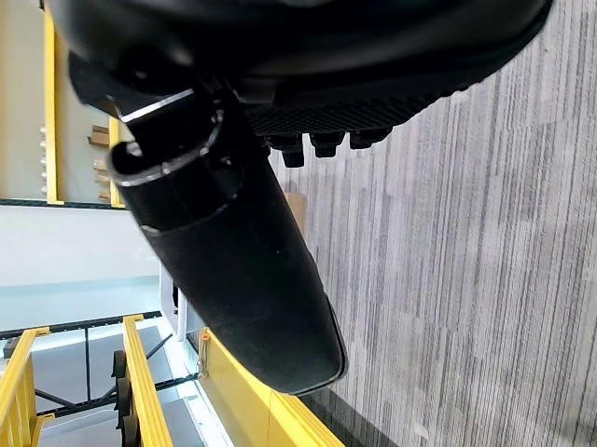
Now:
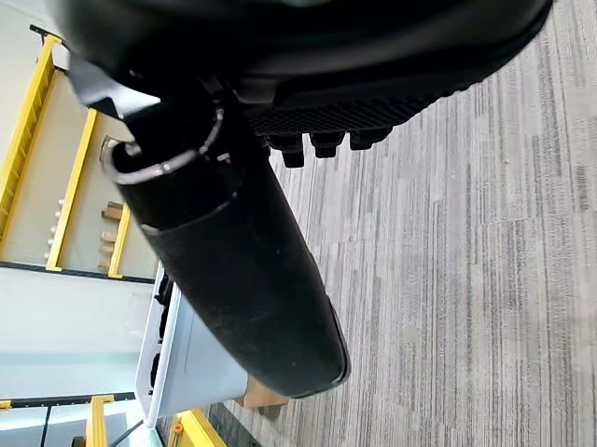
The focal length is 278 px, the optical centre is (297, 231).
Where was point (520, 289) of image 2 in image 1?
[533, 207]
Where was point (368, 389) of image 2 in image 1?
[373, 300]
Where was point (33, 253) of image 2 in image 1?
[29, 188]
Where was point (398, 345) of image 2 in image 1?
[402, 262]
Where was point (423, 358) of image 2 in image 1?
[426, 274]
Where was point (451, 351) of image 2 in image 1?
[454, 267]
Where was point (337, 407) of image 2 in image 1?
[343, 315]
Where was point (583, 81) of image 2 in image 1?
out of view
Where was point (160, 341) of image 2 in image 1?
hidden
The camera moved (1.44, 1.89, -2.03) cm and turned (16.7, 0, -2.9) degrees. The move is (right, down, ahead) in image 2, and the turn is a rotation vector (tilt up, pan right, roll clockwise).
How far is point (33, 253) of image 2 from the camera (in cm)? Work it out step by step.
Match in image 1: (29, 188)
Lens distortion: small
Corrected for the turn = (29, 188) rotated by (-16.7, 0, 2.9) degrees = (32, 256)
Parallax in y = 256 - 253 = 3 px, too small to triangulate
Estimated depth ≈ 205.6 cm
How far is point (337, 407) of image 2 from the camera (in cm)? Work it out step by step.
Match in image 1: (343, 315)
Lens distortion: small
Corrected for the turn = (343, 315) rotated by (-16.7, 0, 2.9) degrees = (343, 418)
Parallax in y = 418 - 407 = 11 px
Pixels from centre = 418 - 231 = 187 px
Depth = (focal length · move down - pixels from centre · move ahead) / parallax = (278 · 1.89 - 187 · (-2.03)) / 11 = (525.42 - (-379.61)) / 11 = 905.03 / 11 = 82.3 cm
